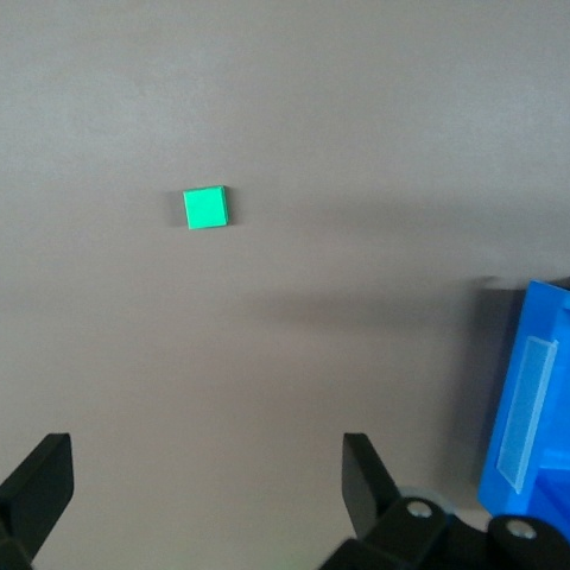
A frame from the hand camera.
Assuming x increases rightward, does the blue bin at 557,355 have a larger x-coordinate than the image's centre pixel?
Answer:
yes
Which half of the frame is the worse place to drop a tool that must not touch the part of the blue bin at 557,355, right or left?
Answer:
right
